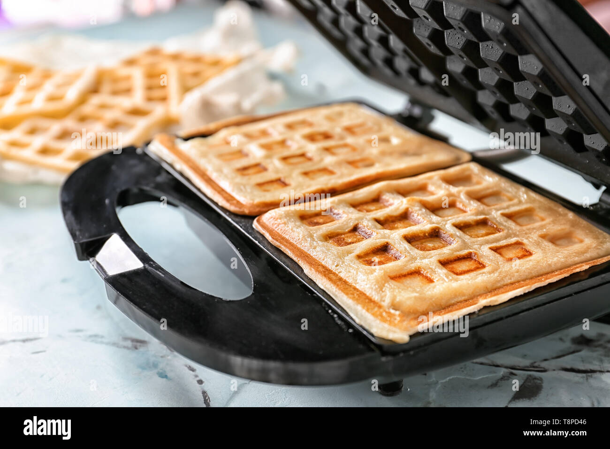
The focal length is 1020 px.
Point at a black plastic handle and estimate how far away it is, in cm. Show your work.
Position in the image: (197, 311)
Edge pixels: (63, 187), (349, 380)
Apparent span = √((349 - 63)² + (380 - 187)²) = 345 px
Physical span ≈ 13.3 cm
Distance from the camera = focal length × physical span / apparent span = 1020 × 13.3 / 345 = 39.3 cm
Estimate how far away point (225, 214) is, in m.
0.450
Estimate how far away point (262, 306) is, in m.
0.390
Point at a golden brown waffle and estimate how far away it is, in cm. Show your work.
Position in the image: (301, 157)
Edge pixels: (155, 152), (465, 152)
Apparent span = 465 - 155 = 310 px
Physical span ≈ 15.1 cm
Distance from the camera = focal length × physical span / apparent span = 1020 × 15.1 / 310 = 49.7 cm
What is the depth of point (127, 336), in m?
0.454
